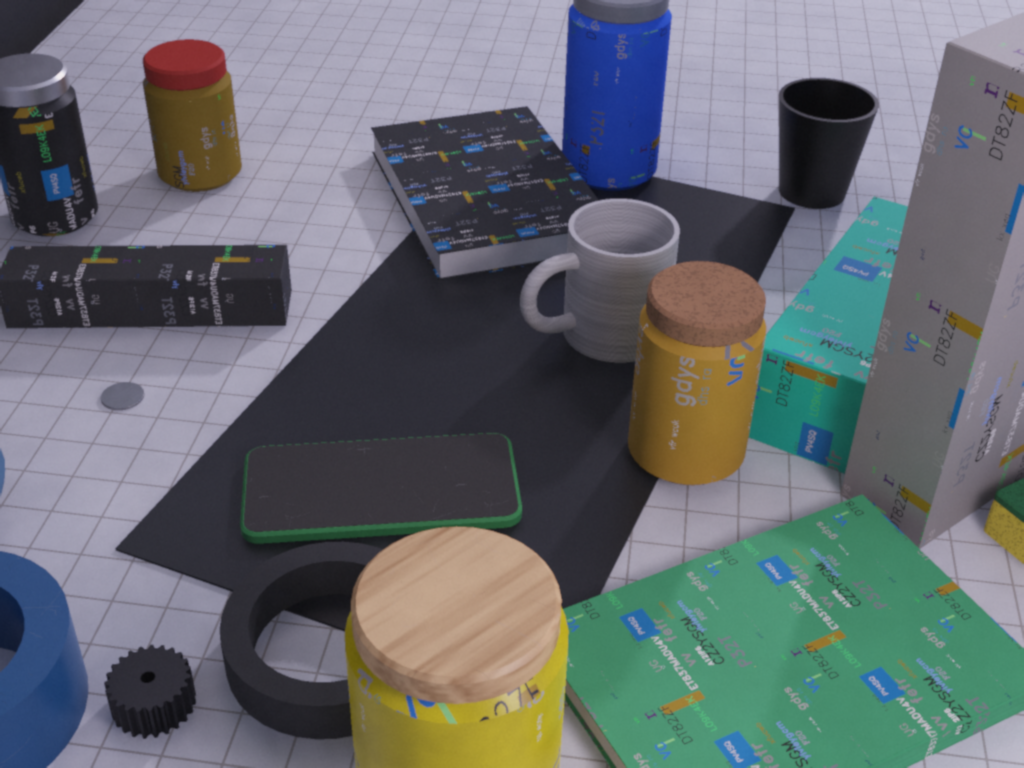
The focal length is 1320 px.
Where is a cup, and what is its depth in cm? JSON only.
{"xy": [821, 143], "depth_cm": 94.5}
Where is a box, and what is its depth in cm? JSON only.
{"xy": [145, 286], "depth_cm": 83.3}
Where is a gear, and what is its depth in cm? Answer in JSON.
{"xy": [150, 691], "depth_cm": 60.0}
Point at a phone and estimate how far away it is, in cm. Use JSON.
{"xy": [378, 487], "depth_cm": 72.4}
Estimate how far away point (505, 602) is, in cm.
50.5
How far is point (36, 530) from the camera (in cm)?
70.7
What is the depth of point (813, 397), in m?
0.737
